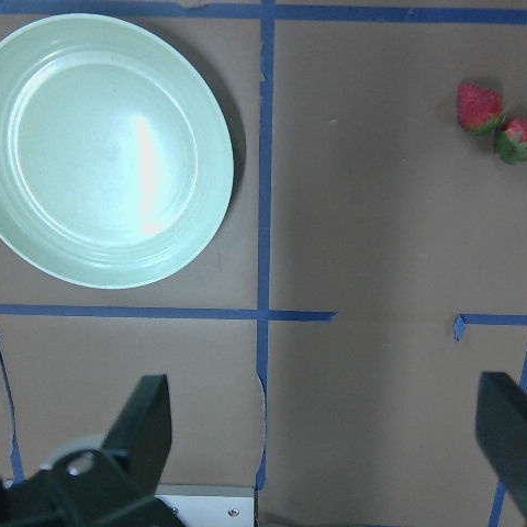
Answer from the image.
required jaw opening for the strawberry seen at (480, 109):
3.0 centimeters
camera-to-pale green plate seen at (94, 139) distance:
38.7 centimeters
